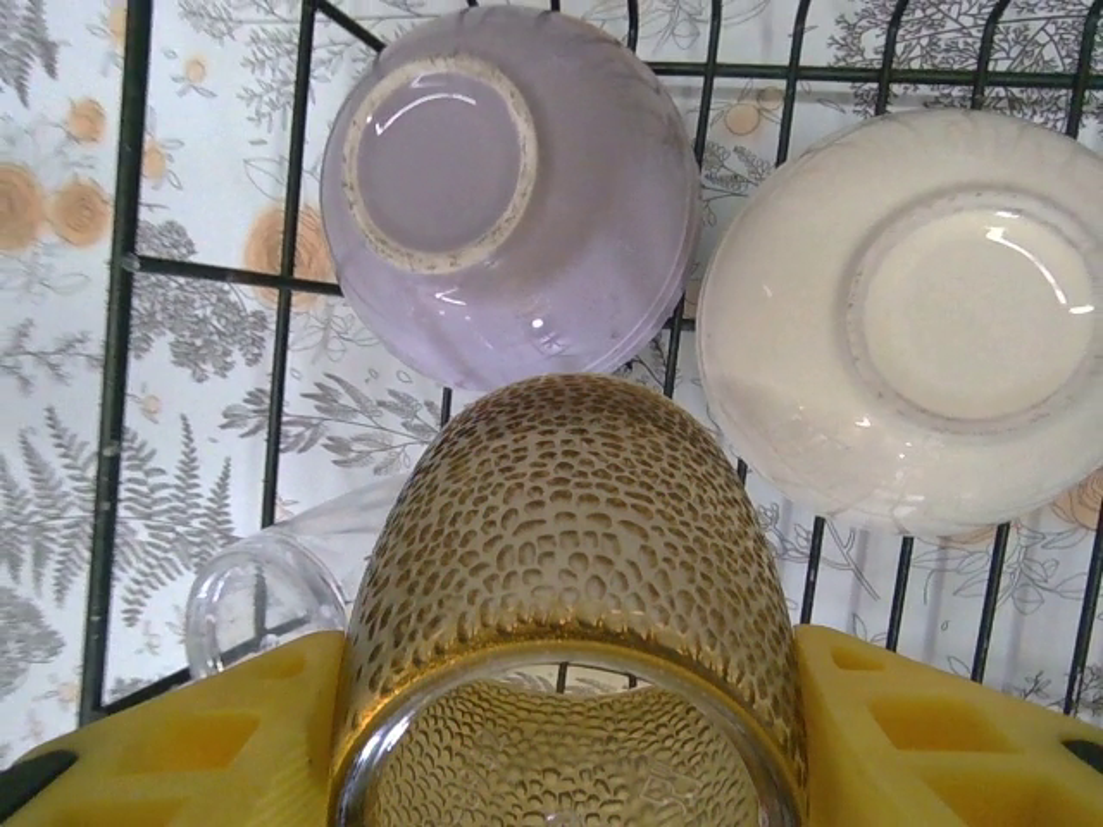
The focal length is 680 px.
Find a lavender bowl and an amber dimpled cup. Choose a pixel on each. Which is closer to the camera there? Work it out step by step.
Lavender bowl: pixel (510, 193), depth ≈ 15.3 cm
Amber dimpled cup: pixel (573, 526), depth ≈ 8.3 cm
Depths: 8.3 < 15.3
Closer to the camera: amber dimpled cup
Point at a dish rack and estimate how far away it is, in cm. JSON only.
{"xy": [974, 81], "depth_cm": 19.4}
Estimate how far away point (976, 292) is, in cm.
13.5
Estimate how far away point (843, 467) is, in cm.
15.3
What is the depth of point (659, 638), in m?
0.072
